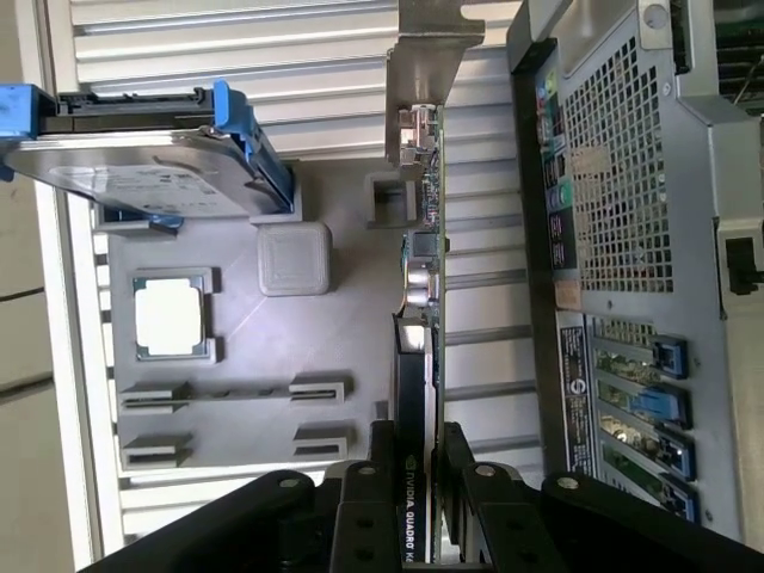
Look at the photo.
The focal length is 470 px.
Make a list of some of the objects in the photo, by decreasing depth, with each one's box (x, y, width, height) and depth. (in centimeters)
1. gray plastic tray: [109, 161, 294, 306], 32.2 cm
2. metal computer case: [507, 1, 257, 547], 20.4 cm
3. hard drive: [0, 81, 294, 136], 19.0 cm

